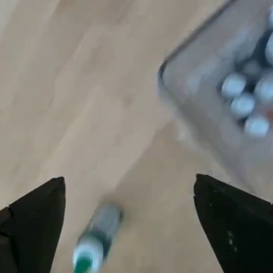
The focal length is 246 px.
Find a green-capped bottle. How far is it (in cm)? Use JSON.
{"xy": [94, 246], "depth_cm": 23.3}
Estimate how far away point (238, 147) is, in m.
0.27
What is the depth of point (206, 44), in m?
0.26
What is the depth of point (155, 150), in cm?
29.1
